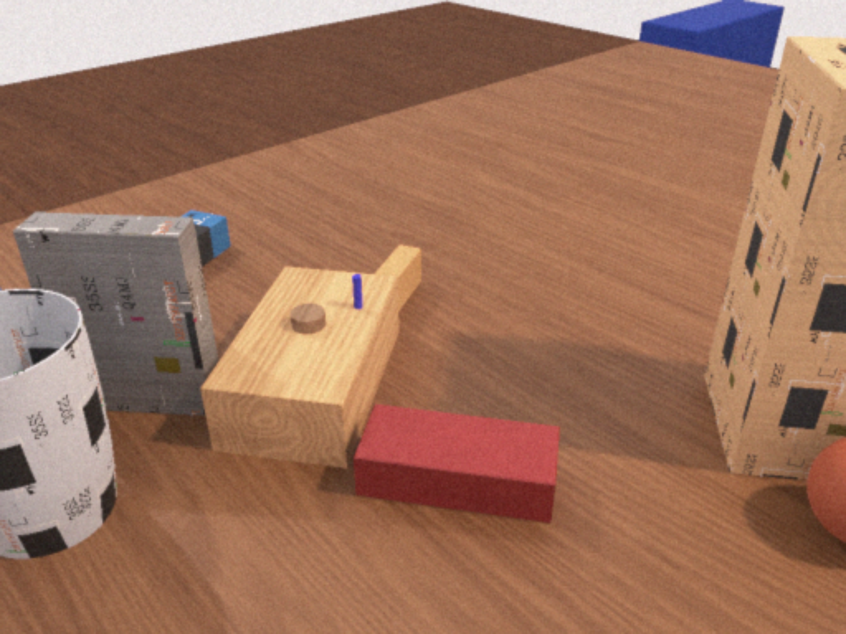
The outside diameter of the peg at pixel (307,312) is 2cm.
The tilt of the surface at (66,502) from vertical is 6°.
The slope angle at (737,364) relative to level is 90°.
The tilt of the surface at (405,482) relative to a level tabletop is 90°.
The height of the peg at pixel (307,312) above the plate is 1cm.
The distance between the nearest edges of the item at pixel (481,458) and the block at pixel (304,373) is 1cm.
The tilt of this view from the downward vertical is 57°.
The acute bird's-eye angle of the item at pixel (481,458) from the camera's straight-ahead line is 79°.
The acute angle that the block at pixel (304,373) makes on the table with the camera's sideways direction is 79°.
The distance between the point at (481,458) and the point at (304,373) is 11cm.
